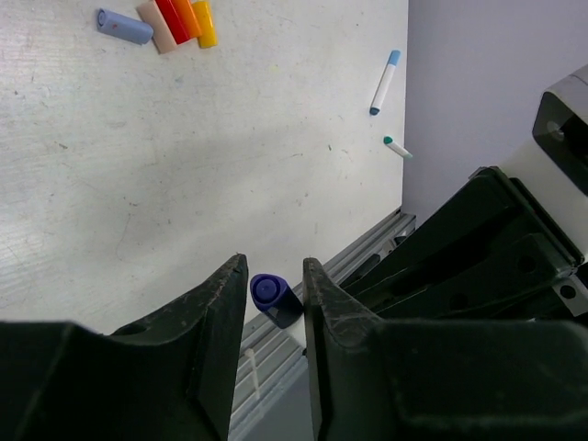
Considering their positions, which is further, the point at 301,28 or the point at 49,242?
the point at 301,28

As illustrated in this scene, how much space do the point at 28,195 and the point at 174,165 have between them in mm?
98

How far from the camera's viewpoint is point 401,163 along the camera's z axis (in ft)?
2.212

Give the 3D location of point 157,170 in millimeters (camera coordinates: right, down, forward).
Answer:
(-94, -39, 262)

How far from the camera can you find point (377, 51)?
52.2cm

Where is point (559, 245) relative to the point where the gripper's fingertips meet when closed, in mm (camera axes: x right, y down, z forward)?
(122, -7, 3)

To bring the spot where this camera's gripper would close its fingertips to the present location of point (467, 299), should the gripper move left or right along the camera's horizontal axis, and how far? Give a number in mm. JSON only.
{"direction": "right", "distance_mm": 88}

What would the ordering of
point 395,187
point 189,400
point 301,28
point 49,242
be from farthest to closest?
point 395,187, point 301,28, point 49,242, point 189,400

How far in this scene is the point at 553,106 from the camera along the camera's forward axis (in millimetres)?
143

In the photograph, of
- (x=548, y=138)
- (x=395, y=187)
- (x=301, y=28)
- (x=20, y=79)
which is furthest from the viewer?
(x=395, y=187)

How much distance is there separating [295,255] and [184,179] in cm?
18.7

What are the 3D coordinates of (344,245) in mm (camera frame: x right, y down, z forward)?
(85, 32, 535)

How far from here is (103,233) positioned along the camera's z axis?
0.236 m

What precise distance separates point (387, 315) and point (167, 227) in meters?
0.178

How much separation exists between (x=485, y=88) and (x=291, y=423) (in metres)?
0.619

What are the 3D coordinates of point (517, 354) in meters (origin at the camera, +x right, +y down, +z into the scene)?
(0.021, 0.012, 0.033)

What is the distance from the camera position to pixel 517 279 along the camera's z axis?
0.506 feet

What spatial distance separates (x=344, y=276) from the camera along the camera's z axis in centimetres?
55.1

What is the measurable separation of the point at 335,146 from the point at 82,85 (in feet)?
1.032

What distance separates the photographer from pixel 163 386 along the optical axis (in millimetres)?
55

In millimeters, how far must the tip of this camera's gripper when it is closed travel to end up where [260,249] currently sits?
226

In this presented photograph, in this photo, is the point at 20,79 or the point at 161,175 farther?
the point at 161,175

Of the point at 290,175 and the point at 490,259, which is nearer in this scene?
the point at 490,259

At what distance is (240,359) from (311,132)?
0.263 m

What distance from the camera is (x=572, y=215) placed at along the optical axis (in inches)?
6.19

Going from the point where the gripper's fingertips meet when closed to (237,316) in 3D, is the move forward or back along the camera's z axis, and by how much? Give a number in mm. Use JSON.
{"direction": "back", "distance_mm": 28}

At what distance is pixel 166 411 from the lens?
61mm
